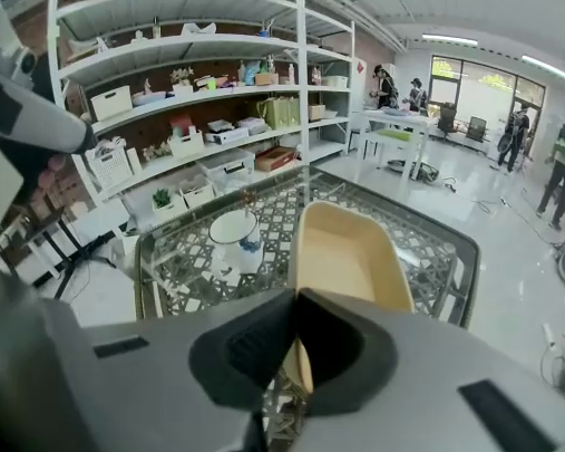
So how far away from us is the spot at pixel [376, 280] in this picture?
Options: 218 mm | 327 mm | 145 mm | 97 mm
145 mm
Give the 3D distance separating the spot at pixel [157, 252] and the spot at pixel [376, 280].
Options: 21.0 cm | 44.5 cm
44.5 cm
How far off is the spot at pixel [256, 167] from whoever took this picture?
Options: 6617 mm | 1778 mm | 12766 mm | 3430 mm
1778 mm
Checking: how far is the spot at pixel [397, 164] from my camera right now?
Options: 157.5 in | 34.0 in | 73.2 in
73.2 in
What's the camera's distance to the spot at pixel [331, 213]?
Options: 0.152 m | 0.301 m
0.152 m
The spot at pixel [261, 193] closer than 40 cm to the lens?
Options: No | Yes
No
